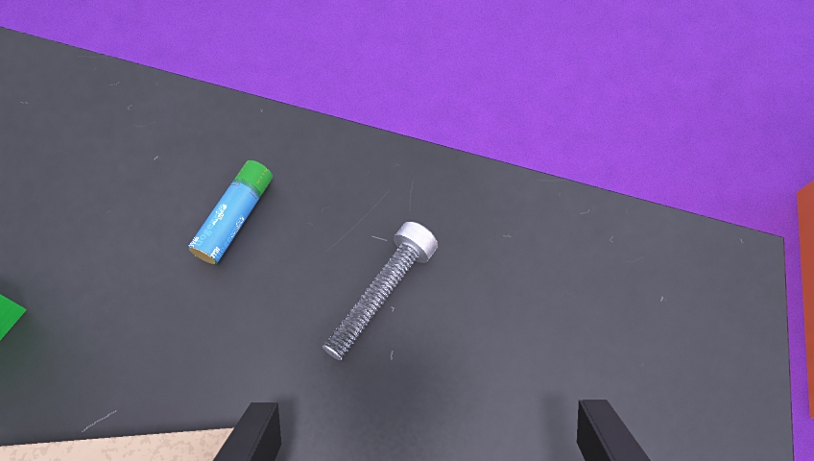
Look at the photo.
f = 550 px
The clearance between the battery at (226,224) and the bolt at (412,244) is 6.1 cm.
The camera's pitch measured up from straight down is 27°.
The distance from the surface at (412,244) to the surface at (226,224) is 8.3 cm.
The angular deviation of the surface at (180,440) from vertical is 90°.
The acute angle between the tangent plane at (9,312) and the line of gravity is 0°.
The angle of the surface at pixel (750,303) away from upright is 90°.
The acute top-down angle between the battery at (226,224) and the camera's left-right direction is 67°.
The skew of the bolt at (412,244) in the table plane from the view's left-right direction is 56°.
